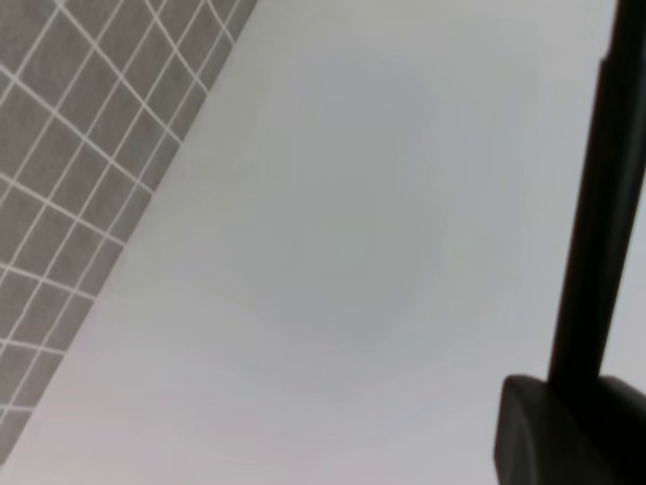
### Can you measure point <368, 22> to point <434, 353>? Use cm. No need to be exact.
Roughly 35 centimetres.

### Point <459, 271> to point <27, 207>, how far? Use cm. No need to be exact.
Roughly 38 centimetres.

### Distance of point <323, 451> from the lens? Use cm. No need to be exact.
Roughly 57 centimetres.

### How do point <477, 317> and point <368, 22> compare, which is closer to the camera?
Point <477, 317>.

### From the camera, how far is point <459, 315>? Use cm. No need to be exact.
Roughly 57 centimetres.

### Taking depth into account, what's the distance between point <477, 317> and point <323, 451>? Use cm. No need to be exact.
Roughly 19 centimetres.

### point <27, 207> vs point <459, 271>, which is further away
Point <459, 271>.

### I want to know how far point <434, 353> is from the camera. Use cm. No need to be exact.
Roughly 57 centimetres.

